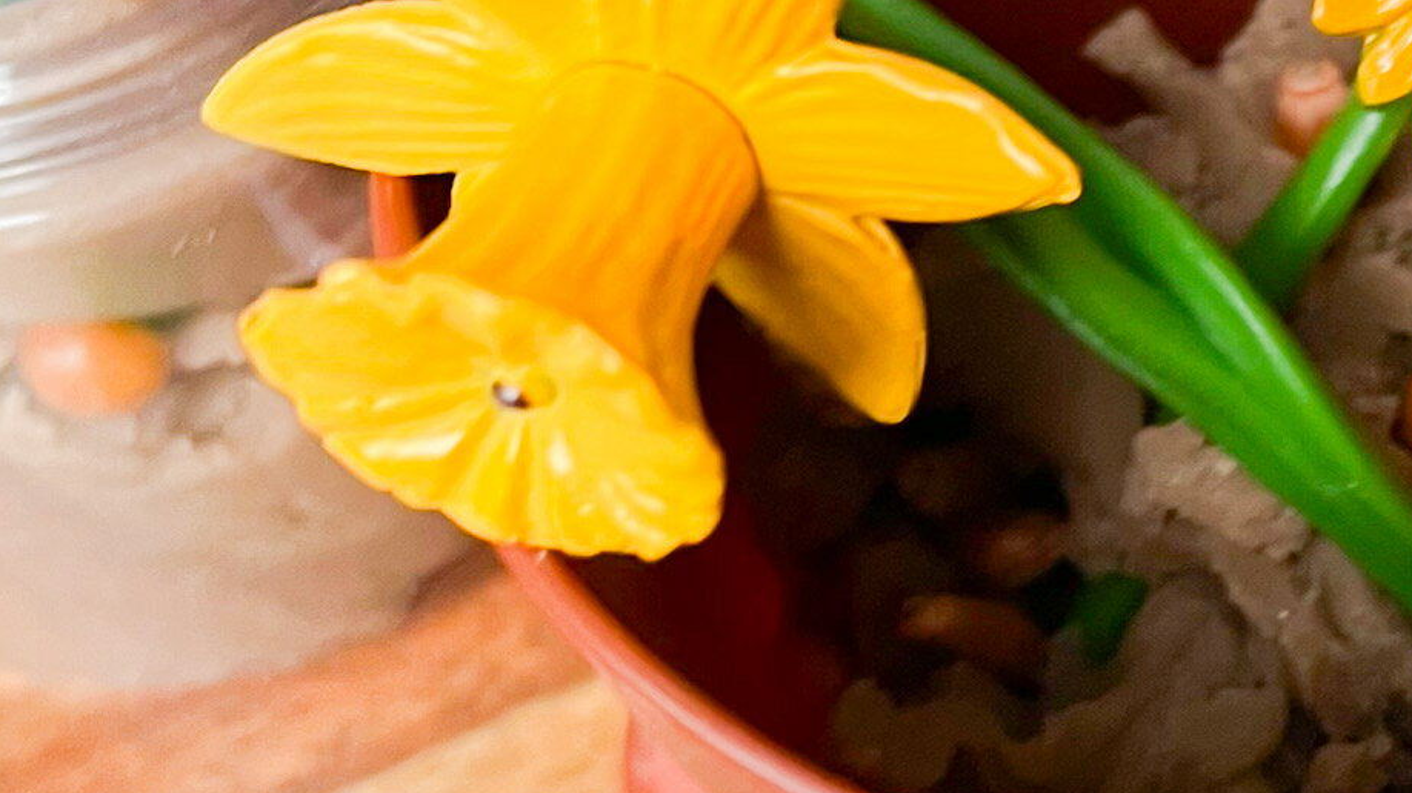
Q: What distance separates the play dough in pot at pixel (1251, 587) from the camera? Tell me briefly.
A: 21.5 centimeters from the camera.
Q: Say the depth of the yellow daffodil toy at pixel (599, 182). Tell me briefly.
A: Estimated at 17.8 centimeters.
